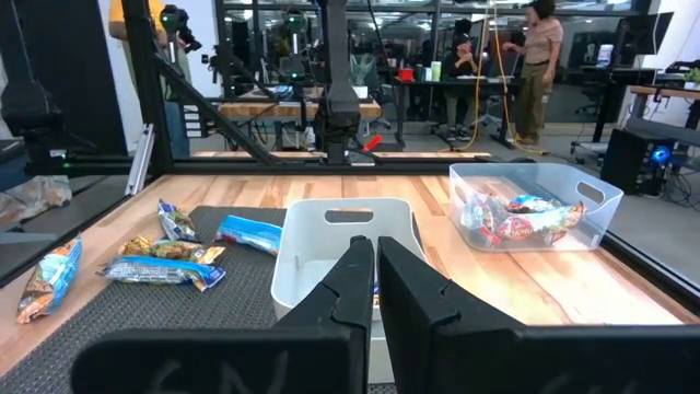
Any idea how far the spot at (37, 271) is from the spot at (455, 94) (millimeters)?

About 4021 mm.

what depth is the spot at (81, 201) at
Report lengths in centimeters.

Estimated at 274.1 cm.

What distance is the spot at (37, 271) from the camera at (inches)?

The camera is 14.2 in from the spot at (37, 271).

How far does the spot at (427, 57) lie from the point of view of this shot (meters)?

It's 3.746 m away.

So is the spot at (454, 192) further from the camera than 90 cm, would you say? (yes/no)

no

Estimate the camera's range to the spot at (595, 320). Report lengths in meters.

I'd say 0.349 m.

